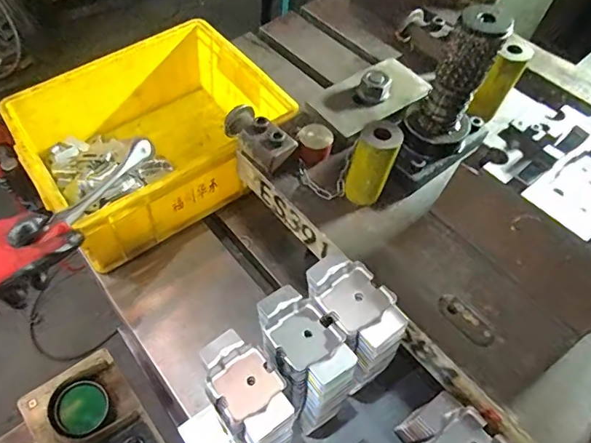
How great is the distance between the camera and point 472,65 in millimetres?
468

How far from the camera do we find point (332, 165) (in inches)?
22.32

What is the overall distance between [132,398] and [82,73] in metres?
0.48

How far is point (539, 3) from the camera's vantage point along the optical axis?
103.7cm

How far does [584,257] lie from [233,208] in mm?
415

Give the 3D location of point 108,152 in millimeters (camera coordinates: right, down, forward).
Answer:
(-281, -104, 654)

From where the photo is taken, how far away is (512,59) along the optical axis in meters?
0.55

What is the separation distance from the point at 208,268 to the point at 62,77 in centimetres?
34.8

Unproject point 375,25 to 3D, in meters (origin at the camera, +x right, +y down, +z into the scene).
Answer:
(0.158, -0.410, 1.004)

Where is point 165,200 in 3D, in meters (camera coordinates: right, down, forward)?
(-0.175, -0.028, 0.595)

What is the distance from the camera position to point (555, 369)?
1.506ft

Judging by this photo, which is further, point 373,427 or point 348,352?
point 373,427

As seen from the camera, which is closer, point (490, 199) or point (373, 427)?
point (490, 199)

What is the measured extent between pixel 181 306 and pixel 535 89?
0.66 metres

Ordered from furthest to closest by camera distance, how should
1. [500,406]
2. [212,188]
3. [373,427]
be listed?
[212,188] → [373,427] → [500,406]

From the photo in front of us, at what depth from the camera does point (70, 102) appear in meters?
0.66

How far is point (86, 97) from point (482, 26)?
0.53m

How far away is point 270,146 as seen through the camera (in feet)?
1.74

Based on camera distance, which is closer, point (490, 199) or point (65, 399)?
point (490, 199)

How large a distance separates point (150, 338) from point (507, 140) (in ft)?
1.46

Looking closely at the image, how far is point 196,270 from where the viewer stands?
622 mm

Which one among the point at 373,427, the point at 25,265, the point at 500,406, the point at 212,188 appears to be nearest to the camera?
the point at 25,265

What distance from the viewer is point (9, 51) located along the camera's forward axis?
7.580ft
